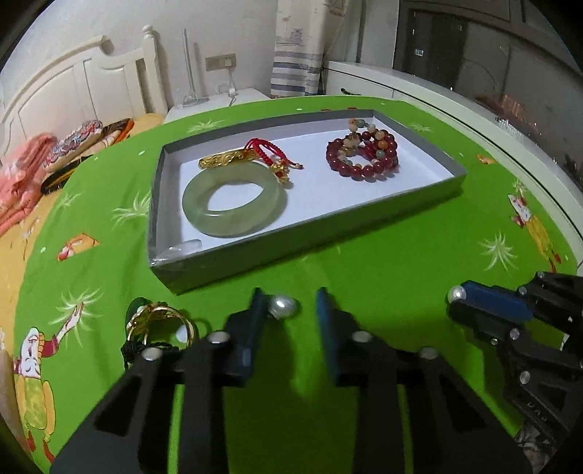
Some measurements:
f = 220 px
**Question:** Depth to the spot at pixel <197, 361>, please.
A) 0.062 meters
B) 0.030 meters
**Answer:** A

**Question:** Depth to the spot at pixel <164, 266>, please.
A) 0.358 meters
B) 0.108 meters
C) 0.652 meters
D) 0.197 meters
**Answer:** B

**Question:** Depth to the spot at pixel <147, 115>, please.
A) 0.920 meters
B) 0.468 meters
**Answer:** A

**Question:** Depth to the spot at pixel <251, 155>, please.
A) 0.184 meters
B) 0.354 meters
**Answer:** A

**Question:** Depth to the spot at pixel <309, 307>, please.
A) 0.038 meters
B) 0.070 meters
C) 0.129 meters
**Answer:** C

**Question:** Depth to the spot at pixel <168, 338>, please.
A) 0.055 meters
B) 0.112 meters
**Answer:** B

